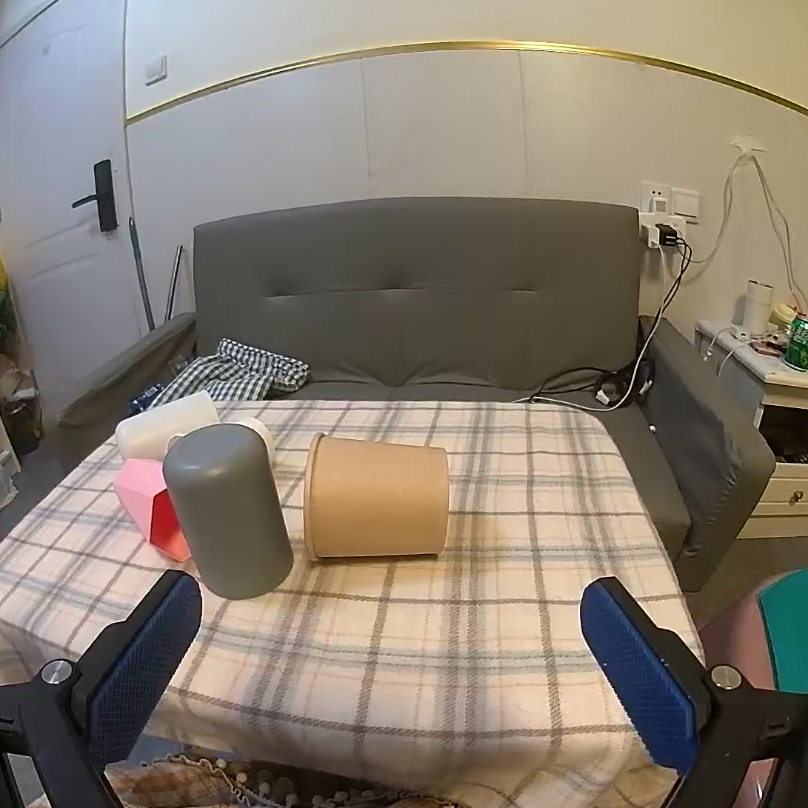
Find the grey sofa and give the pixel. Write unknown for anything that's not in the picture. <423, 302>
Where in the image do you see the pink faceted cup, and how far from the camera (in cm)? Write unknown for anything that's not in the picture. <148, 503>, 29.1 cm
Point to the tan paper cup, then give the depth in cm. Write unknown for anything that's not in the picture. <375, 495>, 27.7 cm
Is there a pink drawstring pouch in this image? no
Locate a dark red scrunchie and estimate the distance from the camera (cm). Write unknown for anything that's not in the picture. unknown
